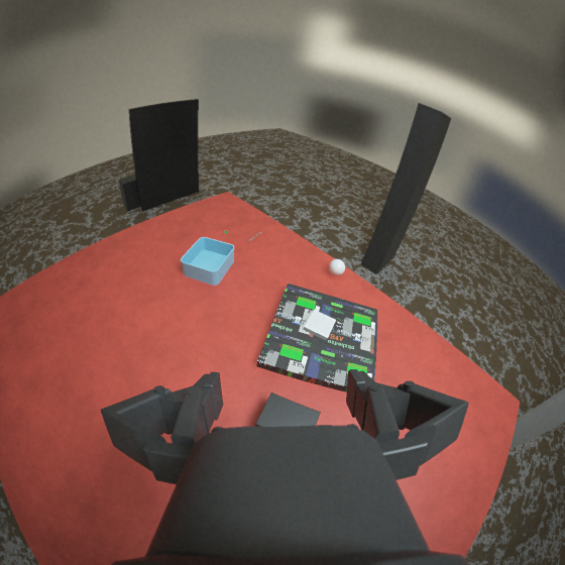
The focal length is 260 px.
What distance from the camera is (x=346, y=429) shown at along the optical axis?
0.172 feet

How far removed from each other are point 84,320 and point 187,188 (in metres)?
2.34

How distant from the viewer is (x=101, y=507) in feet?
0.66

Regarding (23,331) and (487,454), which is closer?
(487,454)

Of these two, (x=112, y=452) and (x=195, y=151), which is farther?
(x=195, y=151)

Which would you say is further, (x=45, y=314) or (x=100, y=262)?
(x=100, y=262)

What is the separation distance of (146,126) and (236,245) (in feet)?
6.32

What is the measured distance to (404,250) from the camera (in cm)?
228.7

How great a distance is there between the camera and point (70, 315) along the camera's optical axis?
1.382 feet

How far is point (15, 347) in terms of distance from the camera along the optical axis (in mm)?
329

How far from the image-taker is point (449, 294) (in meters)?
1.93

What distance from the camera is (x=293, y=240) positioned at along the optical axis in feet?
2.29

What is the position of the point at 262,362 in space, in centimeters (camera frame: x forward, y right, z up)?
(40.8, -3.2, -13.2)

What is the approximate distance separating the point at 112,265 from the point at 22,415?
41.0 centimetres

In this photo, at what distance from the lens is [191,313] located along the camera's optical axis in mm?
484

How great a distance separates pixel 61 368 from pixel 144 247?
0.37 metres

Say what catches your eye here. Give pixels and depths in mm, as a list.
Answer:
- box [286, 414]: 332 mm
- tile [319, 325]: 465 mm
- ball [336, 267]: 591 mm
- tray [208, 259]: 595 mm

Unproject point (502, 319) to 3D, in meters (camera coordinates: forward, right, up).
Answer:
(1.798, 2.094, -0.350)
